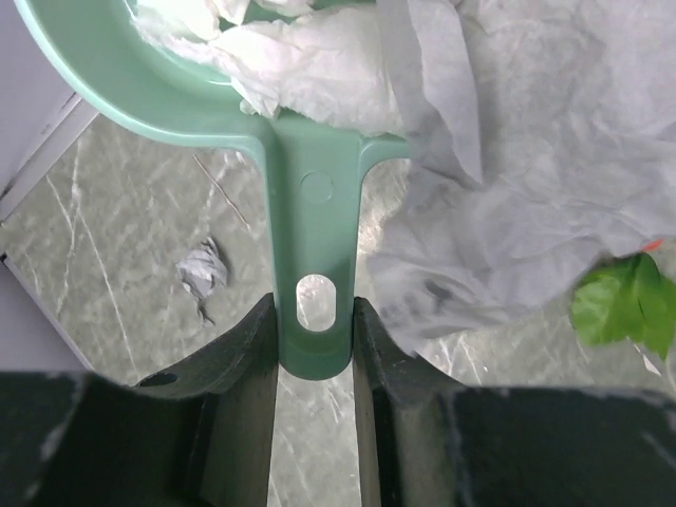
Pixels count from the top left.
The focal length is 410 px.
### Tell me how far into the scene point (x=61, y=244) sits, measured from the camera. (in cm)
Roughly 51.1cm from the viewpoint.

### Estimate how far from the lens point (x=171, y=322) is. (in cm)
49.0cm from the camera.

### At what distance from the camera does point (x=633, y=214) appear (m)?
I'd estimate 0.127m.

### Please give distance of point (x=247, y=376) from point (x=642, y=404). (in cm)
Roughly 6.5cm.

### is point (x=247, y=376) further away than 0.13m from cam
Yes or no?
No.

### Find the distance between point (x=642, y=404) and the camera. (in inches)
The depth is 1.3in.

